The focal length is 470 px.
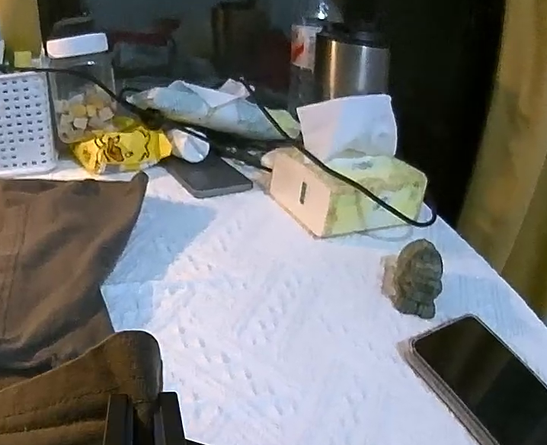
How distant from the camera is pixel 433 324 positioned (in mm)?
315

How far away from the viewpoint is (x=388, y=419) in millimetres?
237

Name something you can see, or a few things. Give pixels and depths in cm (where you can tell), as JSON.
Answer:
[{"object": "white perforated basket", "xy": [9, 127], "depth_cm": 42.3}, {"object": "smartphone", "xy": [514, 424], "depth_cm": 23.0}, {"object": "small dark figurine", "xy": [415, 276], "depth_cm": 31.1}, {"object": "white textured tablecloth", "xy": [298, 363], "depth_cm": 26.6}, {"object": "water bottle", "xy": [312, 28]}, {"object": "tissue box", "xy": [332, 203], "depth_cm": 37.7}]

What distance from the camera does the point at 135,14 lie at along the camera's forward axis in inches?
27.82

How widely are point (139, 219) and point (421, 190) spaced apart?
259mm

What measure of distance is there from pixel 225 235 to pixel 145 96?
193mm

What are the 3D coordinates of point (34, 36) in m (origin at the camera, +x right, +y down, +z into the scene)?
(-0.258, -0.224, 0.463)

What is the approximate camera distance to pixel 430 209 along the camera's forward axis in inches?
18.08

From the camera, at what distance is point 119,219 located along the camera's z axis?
352 mm

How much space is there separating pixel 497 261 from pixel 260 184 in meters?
0.37

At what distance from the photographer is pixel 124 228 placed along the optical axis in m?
0.34

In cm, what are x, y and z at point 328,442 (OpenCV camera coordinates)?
(3.3, 10.8, 21.8)

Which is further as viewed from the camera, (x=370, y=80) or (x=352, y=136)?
(x=370, y=80)

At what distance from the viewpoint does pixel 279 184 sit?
1.431 ft

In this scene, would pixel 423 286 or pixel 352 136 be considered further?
pixel 352 136

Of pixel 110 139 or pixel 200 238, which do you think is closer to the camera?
pixel 200 238

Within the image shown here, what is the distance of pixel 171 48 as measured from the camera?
0.77m

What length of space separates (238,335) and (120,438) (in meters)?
0.20
